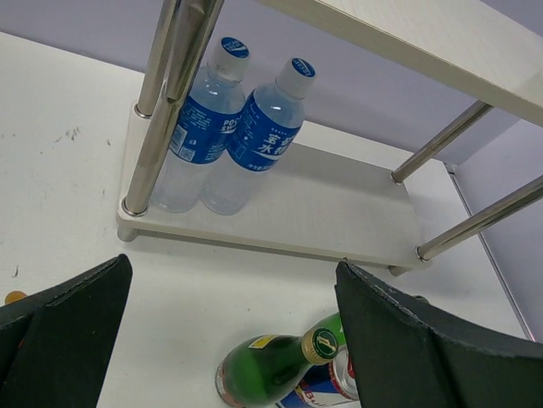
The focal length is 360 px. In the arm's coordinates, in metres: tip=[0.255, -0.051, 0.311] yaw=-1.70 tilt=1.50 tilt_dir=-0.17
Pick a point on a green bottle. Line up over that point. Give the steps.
Green bottle: pixel (264, 367)
Spot straight below the gripper: (122, 390)
Error right in the image ≈ 0.109 m
Error up in the image ≈ 0.012 m
Image right, in the arm's axes = (cos(yaw), sin(yaw)) = (cos(-1.70), sin(-1.70)) = (-0.129, -0.992)
Image up, in the arm's axes = (-sin(yaw), cos(yaw)) = (0.992, -0.129)
Move = error right × image right + error up × image up = 0.109 × (-0.129, -0.992) + 0.012 × (0.992, -0.129) = (-0.002, -0.110) m
Target = tip + move = (0.255, -0.051) + (-0.002, -0.110) = (0.253, -0.161) m
Distance to move = √((-0.002)² + (-0.110)²) = 0.110 m
Lined up to begin with (within 0.02 m)? 0.110 ≥ 0.02, so no
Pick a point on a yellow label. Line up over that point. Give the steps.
Yellow label: pixel (262, 341)
Spot straight below the gripper: (122, 390)
Error right in the image ≈ 0.112 m
Error up in the image ≈ 0.039 m
Image right, in the arm's axes = (cos(yaw), sin(yaw)) = (cos(-1.70), sin(-1.70)) = (-0.129, -0.992)
Image up, in the arm's axes = (-sin(yaw), cos(yaw)) = (0.992, -0.129)
Move = error right × image right + error up × image up = 0.112 × (-0.129, -0.992) + 0.039 × (0.992, -0.129) = (0.024, -0.116) m
Target = tip + move = (0.255, -0.051) + (0.024, -0.116) = (0.279, -0.167) m
Distance to move = √(0.024² + (-0.116)²) = 0.118 m
Lined up to begin with (within 0.02 m)? 0.118 ≥ 0.02, so no
